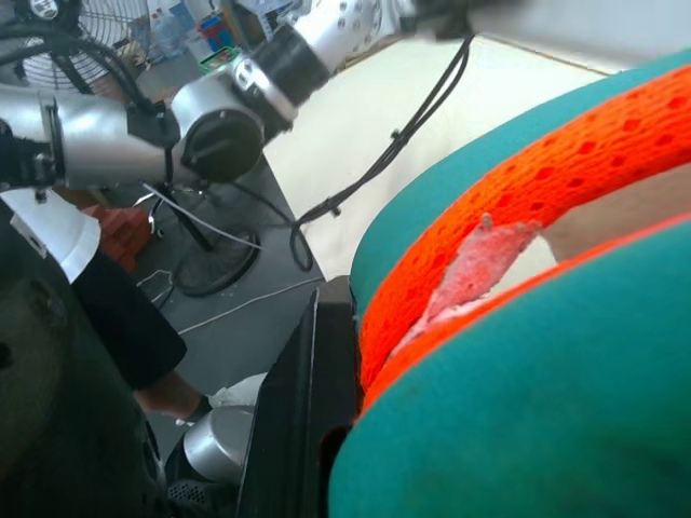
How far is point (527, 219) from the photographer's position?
2.42 inches

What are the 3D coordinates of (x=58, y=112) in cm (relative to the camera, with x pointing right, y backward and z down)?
(-18.6, -27.9, -9.7)

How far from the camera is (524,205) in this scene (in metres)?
0.06

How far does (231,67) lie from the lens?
0.31m

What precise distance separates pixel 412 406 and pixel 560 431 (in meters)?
0.02

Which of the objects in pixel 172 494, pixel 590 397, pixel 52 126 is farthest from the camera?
pixel 172 494

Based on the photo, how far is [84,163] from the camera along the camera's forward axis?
11.43 inches

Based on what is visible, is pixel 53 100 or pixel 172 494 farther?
pixel 172 494

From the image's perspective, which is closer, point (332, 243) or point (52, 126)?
point (52, 126)

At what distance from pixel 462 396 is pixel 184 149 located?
0.29 meters

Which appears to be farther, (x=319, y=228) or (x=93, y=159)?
(x=319, y=228)

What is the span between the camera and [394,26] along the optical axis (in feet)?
0.99

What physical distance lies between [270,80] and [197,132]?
0.06 meters

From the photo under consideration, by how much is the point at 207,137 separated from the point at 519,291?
28.6 cm

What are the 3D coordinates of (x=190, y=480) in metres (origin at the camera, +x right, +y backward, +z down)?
(-0.146, -0.413, 0.218)

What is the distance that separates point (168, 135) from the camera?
301 mm

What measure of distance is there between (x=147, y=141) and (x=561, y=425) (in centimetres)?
31.3

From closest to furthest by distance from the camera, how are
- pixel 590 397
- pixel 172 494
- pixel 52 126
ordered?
pixel 590 397, pixel 52 126, pixel 172 494

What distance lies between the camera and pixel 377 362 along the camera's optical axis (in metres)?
0.07

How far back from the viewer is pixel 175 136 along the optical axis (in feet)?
0.98

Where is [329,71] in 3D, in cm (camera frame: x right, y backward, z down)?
(-0.7, -31.8, -14.0)

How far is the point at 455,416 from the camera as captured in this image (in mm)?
52
